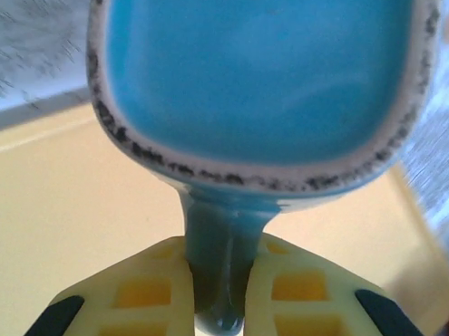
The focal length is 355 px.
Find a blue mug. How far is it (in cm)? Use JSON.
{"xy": [263, 33], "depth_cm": 6.0}
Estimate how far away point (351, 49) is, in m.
0.058
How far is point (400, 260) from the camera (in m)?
0.305
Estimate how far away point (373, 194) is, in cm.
31.1
